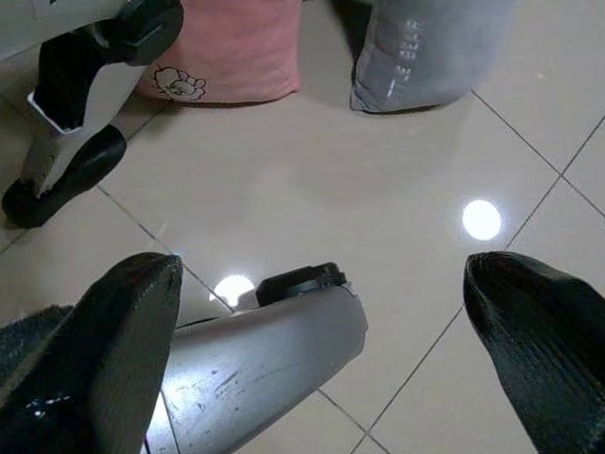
Input: Which one is more distant from the lens: the grey pillow at pixel column 431, row 35 or the point at column 284, row 282?
(a) the point at column 284, row 282 (b) the grey pillow at pixel column 431, row 35
Output: b
Input: At what distance from the camera does the pink pillow at pixel column 235, row 35 appear?
(a) 27 centimeters (b) 53 centimeters
Output: b
Input: The point at column 249, row 58 — depth?
(a) 27 centimeters (b) 58 centimeters (c) 126 centimeters (d) 12 centimeters
Output: b
Input: How far away does the point at column 143, row 416 sit from the point where this was shot?
(a) 1 centimeter (b) 8 centimeters (c) 2 centimeters (d) 4 centimeters
Output: b
Input: Quick one: depth of the point at column 279, row 382?
(a) 48 centimeters (b) 5 centimeters (c) 10 centimeters (d) 22 centimeters
Output: d
Input: depth of the point at column 220, row 404
(a) 86 centimeters (b) 40 centimeters (c) 19 centimeters
Output: c
Input: 10 centimeters — is the point at column 264, row 407 closer than that to the camera?
(a) Yes (b) No
Output: b
